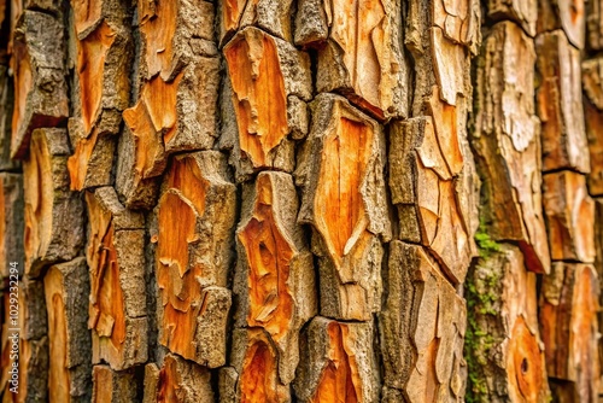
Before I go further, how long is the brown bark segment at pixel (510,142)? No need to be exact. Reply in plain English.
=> Roughly 14 cm.
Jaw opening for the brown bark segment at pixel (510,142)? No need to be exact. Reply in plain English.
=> roughly 4 cm
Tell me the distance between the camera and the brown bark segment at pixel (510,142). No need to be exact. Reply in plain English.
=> Roughly 44 cm from the viewpoint.
